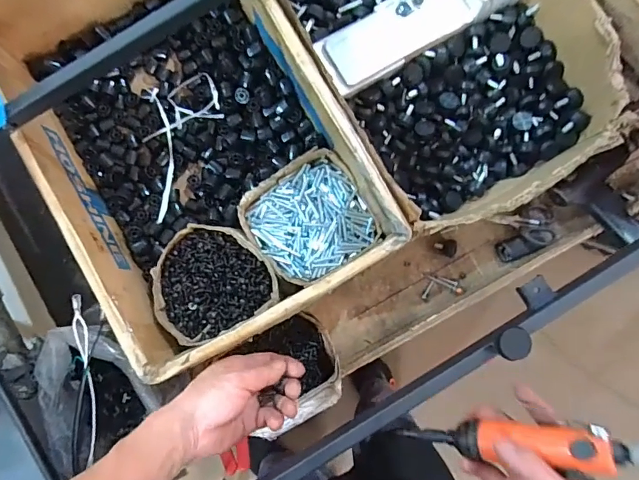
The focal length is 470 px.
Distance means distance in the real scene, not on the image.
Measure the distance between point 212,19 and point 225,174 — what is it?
0.228m

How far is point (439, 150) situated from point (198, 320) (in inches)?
16.65

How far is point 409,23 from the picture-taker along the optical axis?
26.29 inches

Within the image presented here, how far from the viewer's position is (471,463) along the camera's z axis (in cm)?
49.6

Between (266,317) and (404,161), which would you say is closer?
(266,317)

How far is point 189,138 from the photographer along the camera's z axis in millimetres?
685

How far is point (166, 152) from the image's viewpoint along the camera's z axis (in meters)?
0.689

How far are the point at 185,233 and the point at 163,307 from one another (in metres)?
0.103

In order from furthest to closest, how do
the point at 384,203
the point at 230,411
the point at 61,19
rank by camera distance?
1. the point at 61,19
2. the point at 384,203
3. the point at 230,411

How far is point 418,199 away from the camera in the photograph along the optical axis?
2.227 feet

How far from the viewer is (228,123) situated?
67.8cm

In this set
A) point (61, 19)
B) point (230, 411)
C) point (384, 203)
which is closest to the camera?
point (230, 411)

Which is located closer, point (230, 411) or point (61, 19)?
point (230, 411)

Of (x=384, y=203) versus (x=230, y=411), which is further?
(x=384, y=203)

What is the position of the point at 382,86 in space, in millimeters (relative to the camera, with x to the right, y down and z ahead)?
(85, -214, 665)

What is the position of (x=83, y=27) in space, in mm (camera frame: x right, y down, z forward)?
(-352, -316, 671)

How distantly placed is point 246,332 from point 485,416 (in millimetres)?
273

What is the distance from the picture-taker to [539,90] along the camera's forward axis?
693mm

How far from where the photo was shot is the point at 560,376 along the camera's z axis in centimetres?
164.7

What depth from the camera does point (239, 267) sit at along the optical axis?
62.0 centimetres

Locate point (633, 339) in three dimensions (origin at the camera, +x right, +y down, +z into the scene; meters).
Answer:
(0.920, 0.296, 1.451)

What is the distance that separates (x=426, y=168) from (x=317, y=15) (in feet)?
0.893

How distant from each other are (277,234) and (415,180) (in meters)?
0.213
